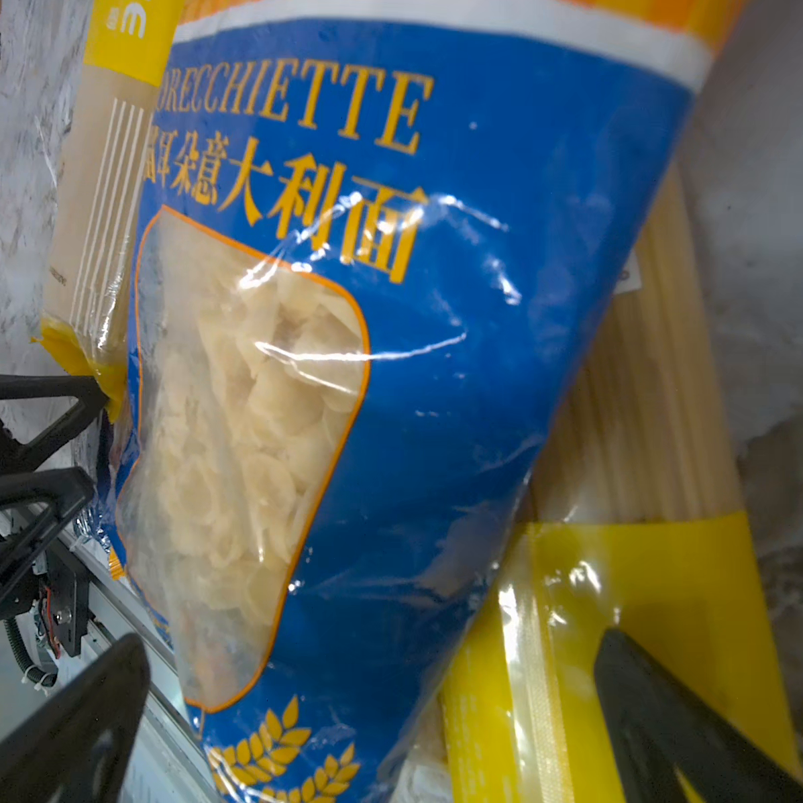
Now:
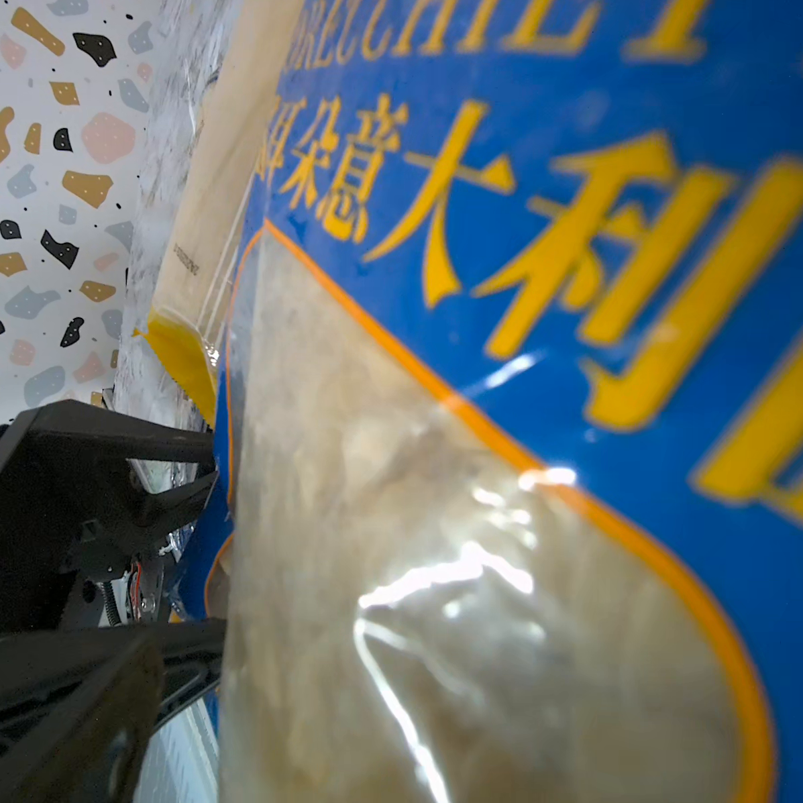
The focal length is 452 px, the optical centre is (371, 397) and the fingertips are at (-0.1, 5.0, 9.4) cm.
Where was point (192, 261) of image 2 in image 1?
[62, 276]
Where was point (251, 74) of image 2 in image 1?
[106, 120]
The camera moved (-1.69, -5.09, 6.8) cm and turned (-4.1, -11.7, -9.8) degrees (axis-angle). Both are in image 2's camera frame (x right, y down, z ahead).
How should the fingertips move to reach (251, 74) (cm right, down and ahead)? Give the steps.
Same point in image 1: (106, 120)
Lens distortion: small
Corrected for the turn = (106, 120) rotated by (4.1, 11.7, 9.8) degrees = (258, 66)
Disparity in y = 66 - 74 = -8 px, too small to triangulate
Estimated depth ≈ 16.0 cm
Right of the camera ≈ -4.2 cm
Down from the camera ≈ -10.7 cm
Offset = (right, down, depth) - fingertips = (-4.2, -10.7, 16.0) - (-0.1, 5.0, 9.4) = (-4.1, -15.7, 6.6) cm
Would the fingertips close on that exact spot? no
